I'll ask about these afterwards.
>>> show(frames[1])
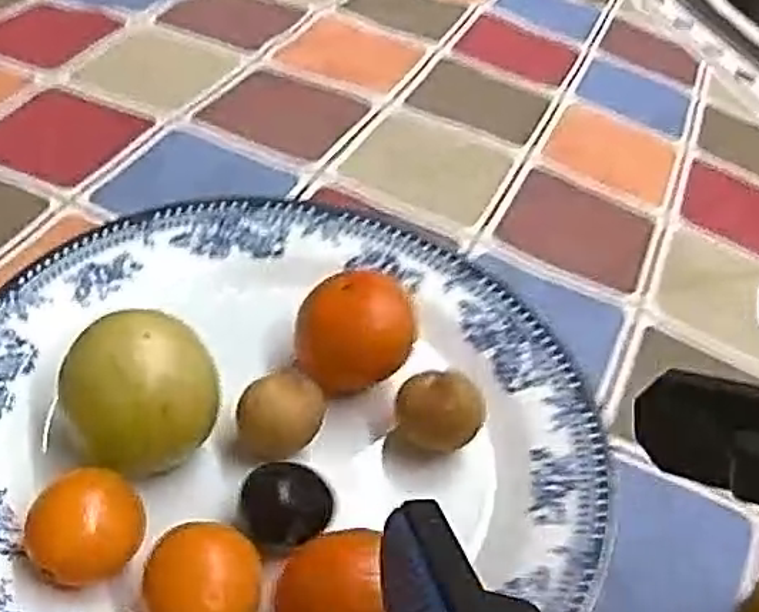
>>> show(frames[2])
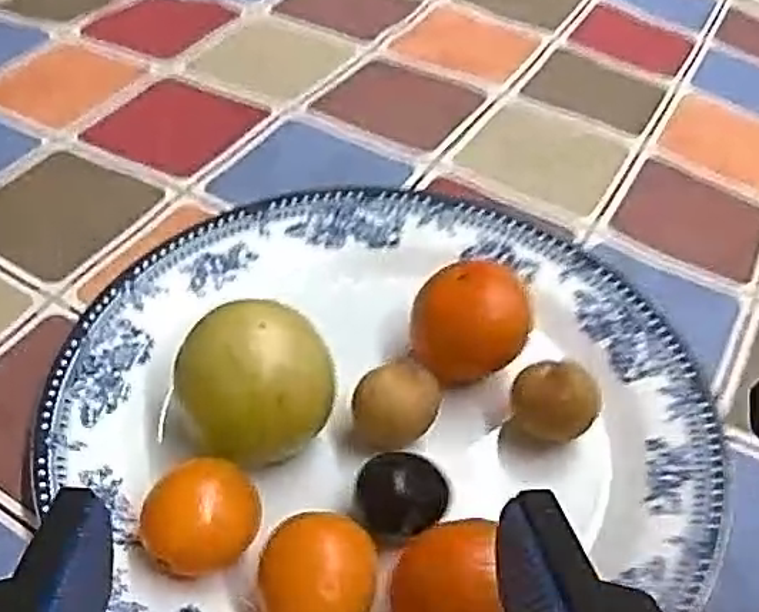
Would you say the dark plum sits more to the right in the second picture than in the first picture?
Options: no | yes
yes
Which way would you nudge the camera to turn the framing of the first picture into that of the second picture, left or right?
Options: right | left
left
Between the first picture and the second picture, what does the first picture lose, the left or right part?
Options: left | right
left
